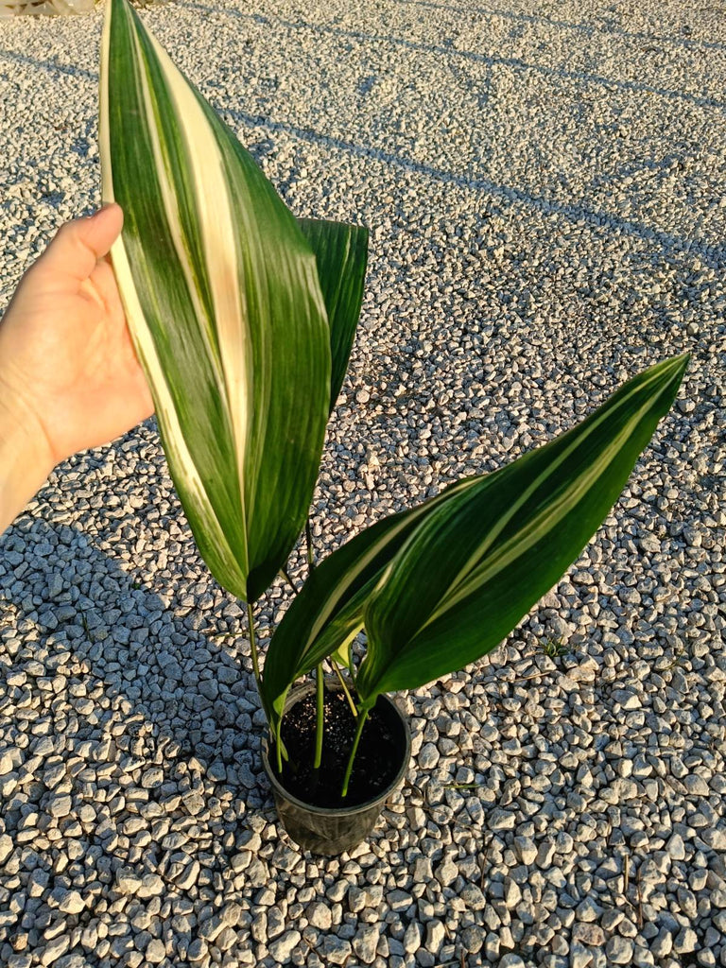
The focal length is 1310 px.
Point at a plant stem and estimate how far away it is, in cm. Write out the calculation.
Pixel: (319, 716)
Edge pixels: (318, 769), (319, 662)
Size in pixels = sqrt((319 - 318)^2 + (769 - 662)^2) = 107 px
Real size ≈ 9.9 cm
Distance = focal length * real size / size in pixels = 1310 * 9.9 / 107 = 121.2 cm
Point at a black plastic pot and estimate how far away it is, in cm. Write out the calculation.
Pixel: (345, 818)
Edge pixels: (304, 849), (388, 696)
Size in pixels = sqrt((388 - 304)^2 + (849 - 696)^2) = 175 px
Real size ≈ 17.1 cm
Distance = focal length * real size / size in pixels = 1310 * 17.1 / 175 = 128.0 cm
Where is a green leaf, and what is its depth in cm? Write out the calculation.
Pixel: (505, 542)
Edge pixels: (356, 687), (687, 359)
Size in pixels = sqrt((687 - 356)^2 + (687 - 359)^2) = 466 px
Real size ≈ 34.6 cm
Distance = focal length * real size / size in pixels = 1310 * 34.6 / 466 = 97.3 cm
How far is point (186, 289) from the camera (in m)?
0.97
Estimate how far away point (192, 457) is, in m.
1.01
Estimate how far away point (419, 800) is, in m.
1.41
